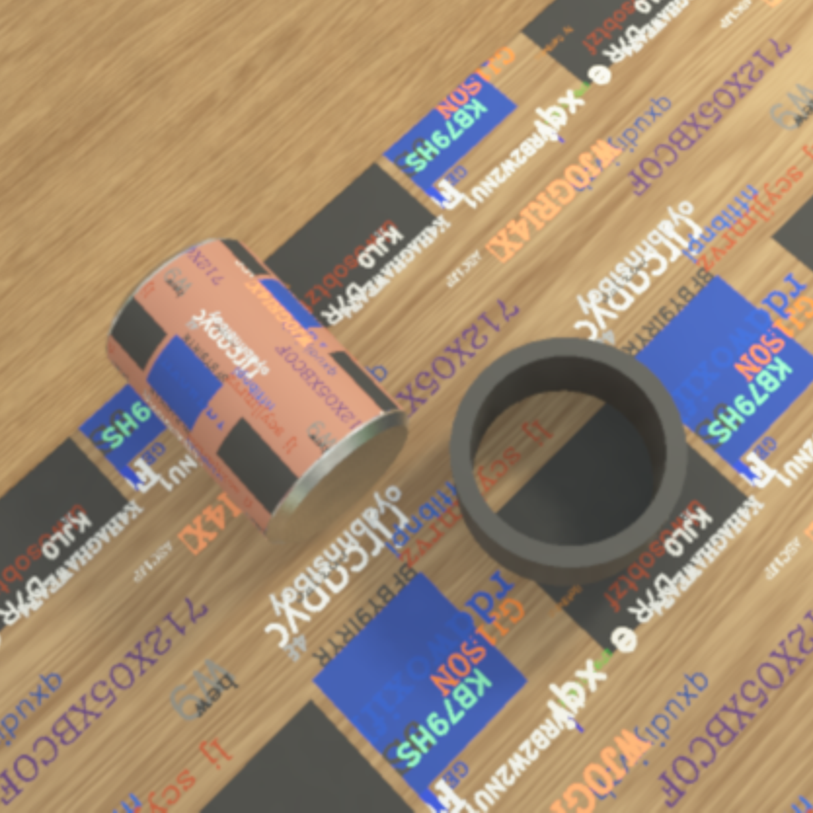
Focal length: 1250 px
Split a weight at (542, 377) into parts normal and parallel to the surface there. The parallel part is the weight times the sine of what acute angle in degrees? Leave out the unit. 90
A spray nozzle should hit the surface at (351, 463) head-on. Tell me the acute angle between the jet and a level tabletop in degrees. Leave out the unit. 1
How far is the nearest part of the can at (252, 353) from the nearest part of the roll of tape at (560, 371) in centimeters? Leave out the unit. 1.8
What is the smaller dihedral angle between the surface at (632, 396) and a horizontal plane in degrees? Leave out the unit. 90
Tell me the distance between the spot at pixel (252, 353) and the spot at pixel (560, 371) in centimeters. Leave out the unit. 12.7
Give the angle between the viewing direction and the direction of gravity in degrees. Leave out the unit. 17
